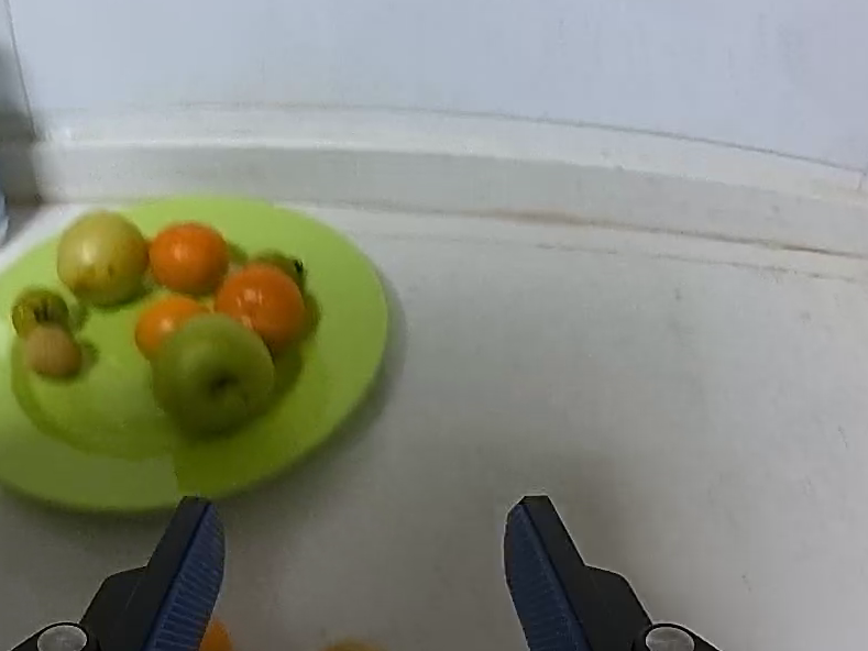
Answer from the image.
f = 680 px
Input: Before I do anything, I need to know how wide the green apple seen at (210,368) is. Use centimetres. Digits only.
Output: 4.8
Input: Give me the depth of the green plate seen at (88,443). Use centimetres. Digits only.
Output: 27.4
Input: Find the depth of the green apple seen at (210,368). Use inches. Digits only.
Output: 10.1
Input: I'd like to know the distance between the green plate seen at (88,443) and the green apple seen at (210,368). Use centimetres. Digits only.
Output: 7.1
